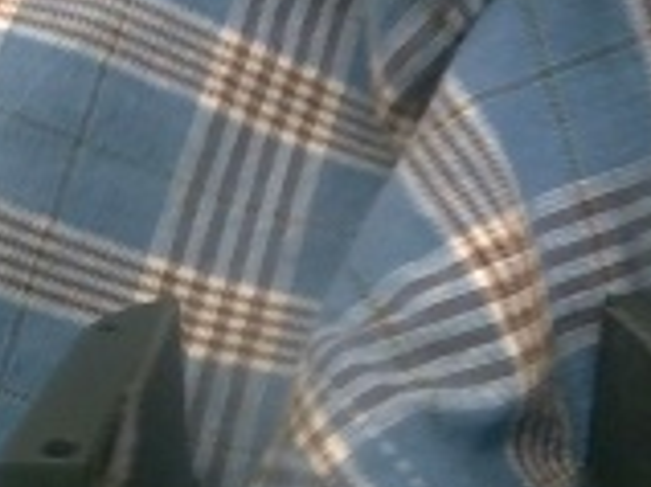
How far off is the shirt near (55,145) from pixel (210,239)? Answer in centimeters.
2.1 cm
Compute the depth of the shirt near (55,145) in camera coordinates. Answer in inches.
4.0 in
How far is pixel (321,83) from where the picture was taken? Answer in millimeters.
119 mm
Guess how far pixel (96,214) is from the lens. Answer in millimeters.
104 mm
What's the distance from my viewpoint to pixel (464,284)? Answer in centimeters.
9.0 cm
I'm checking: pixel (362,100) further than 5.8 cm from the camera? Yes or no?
yes
